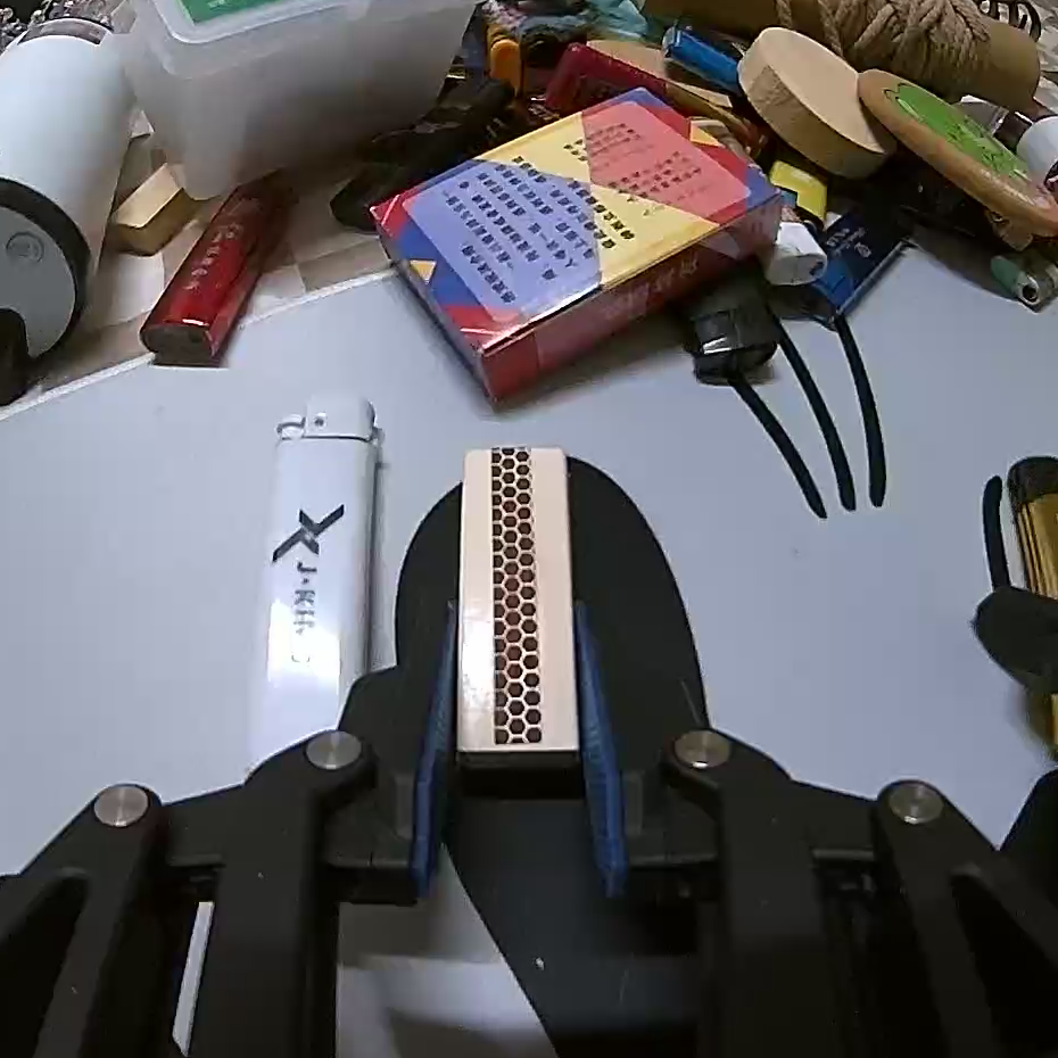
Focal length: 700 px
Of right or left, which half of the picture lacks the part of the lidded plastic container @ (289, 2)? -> Right.
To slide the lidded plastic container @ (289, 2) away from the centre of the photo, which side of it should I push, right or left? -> Right.
